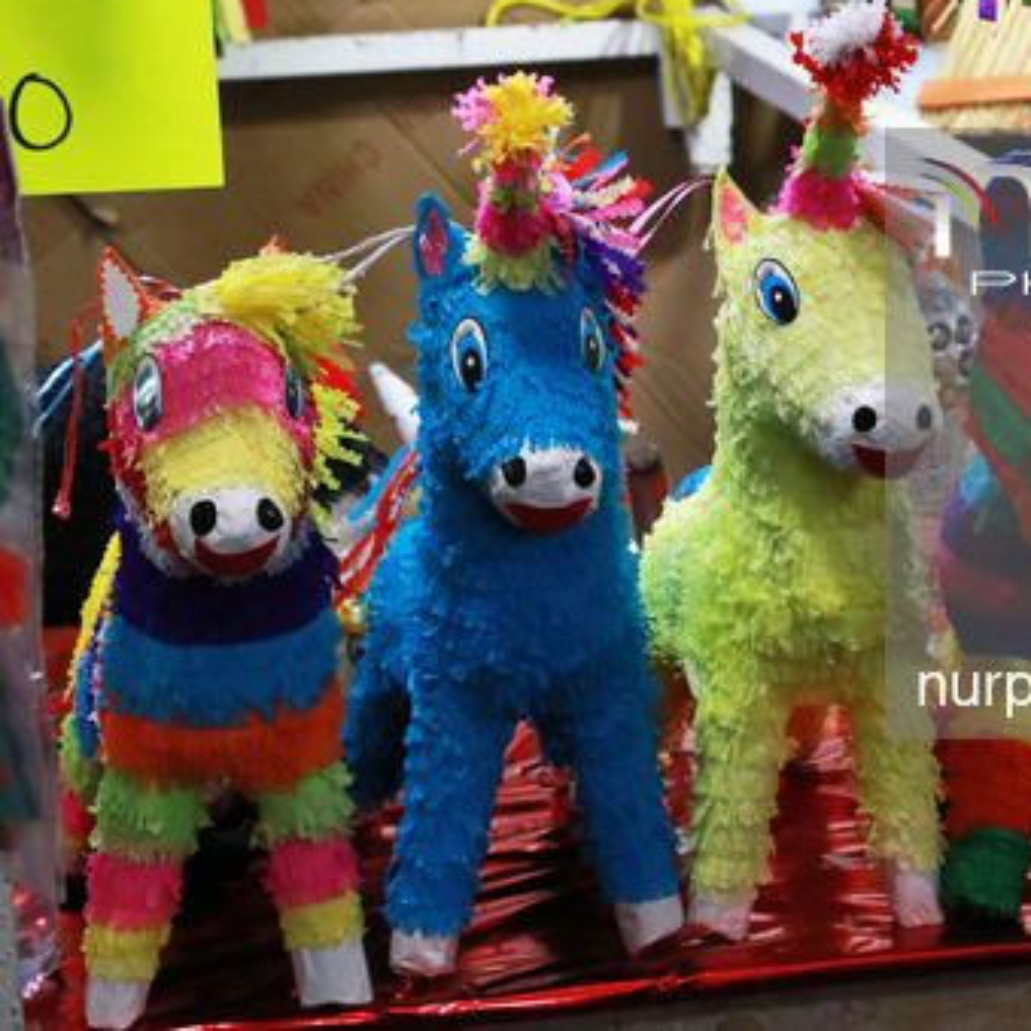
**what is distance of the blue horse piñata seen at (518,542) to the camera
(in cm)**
~157 centimeters

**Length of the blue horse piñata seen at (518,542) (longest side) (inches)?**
~20 inches

